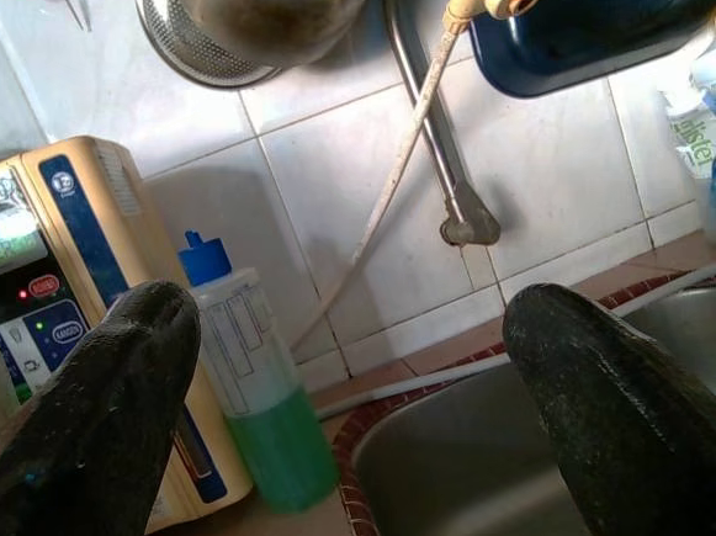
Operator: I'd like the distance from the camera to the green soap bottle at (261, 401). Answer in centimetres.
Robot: 34.2
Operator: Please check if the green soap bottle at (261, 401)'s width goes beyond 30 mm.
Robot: Yep
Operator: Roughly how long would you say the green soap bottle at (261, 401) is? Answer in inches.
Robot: 8.4
